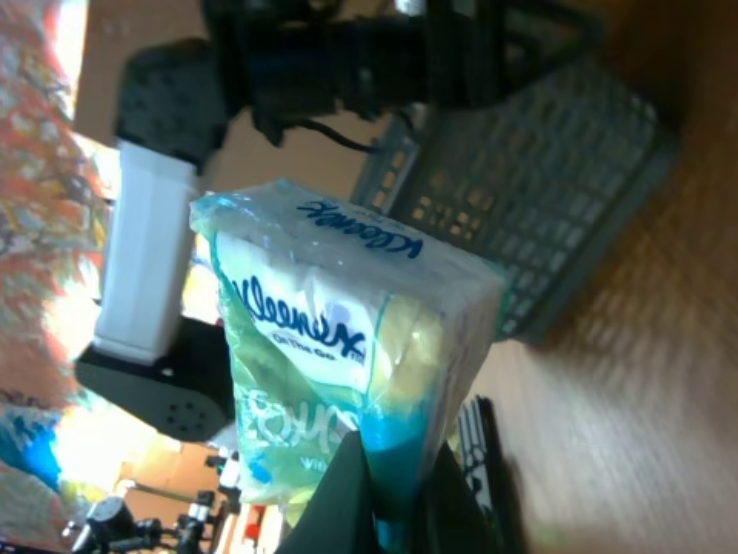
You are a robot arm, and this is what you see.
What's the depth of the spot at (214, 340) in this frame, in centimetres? About 45 cm from the camera.
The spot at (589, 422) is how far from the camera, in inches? 20 in or so.
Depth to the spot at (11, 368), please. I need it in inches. About 139 in.
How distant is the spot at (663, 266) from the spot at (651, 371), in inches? Close to 4 in.
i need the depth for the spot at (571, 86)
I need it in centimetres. Roughly 48 cm from the viewpoint.
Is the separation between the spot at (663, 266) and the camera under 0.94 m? Yes.
